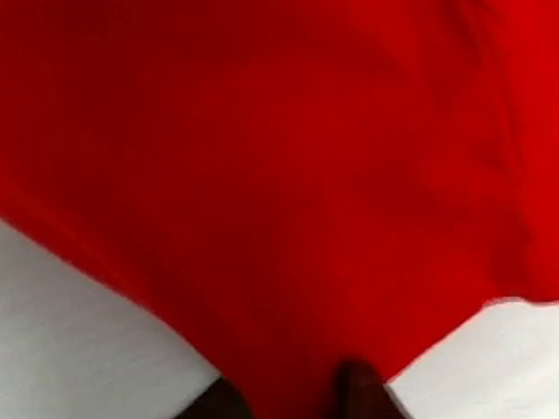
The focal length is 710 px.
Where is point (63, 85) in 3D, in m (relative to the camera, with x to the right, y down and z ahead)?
(-0.032, -0.018, 0.110)

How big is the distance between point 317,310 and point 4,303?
5.7 centimetres

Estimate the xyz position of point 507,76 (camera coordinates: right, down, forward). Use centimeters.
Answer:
(4.2, -2.4, 13.1)

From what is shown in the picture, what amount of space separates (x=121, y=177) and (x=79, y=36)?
0.074ft

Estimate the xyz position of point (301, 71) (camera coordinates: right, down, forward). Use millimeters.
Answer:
(4, -22, 120)

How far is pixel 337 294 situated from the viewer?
0.139m

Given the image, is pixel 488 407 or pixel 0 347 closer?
pixel 0 347

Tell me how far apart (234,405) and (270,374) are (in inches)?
0.87

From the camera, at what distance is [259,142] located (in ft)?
0.402

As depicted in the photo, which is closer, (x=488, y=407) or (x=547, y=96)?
(x=547, y=96)

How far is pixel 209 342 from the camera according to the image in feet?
0.442

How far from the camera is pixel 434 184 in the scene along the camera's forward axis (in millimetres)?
137

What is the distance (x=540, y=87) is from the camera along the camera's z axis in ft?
0.440

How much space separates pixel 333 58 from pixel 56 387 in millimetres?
80

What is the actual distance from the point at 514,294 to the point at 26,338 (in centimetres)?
10.3

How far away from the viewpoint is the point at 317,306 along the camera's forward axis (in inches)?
5.46

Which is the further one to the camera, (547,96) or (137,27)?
(547,96)

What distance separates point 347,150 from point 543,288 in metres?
0.062

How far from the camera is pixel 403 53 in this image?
0.407 feet

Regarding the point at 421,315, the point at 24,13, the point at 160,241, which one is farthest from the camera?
the point at 421,315

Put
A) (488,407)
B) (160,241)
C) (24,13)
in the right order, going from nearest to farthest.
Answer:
1. (24,13)
2. (160,241)
3. (488,407)

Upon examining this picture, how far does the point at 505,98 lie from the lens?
0.133 meters

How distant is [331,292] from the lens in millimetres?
139
